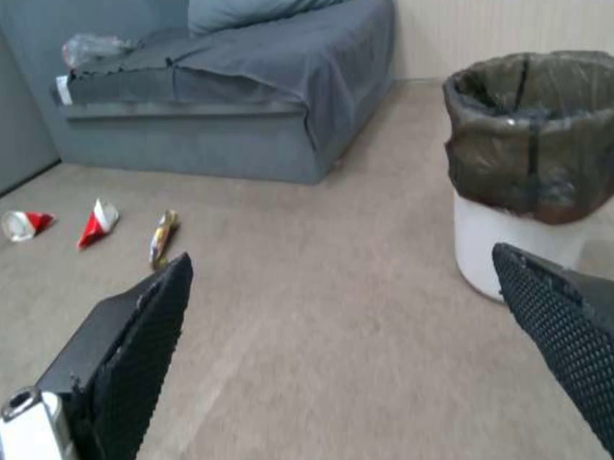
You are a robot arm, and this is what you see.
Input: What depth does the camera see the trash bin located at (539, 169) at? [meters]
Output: approx. 0.483 metres
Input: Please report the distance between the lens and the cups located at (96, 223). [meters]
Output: approx. 1.077 metres
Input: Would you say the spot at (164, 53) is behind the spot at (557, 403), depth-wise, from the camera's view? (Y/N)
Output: Y
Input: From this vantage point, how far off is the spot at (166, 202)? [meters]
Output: approx. 1.192 metres
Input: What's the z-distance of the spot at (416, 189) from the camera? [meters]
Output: approx. 0.969 metres
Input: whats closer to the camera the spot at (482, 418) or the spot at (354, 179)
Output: the spot at (482, 418)
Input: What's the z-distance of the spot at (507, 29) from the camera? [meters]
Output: approx. 1.393 metres
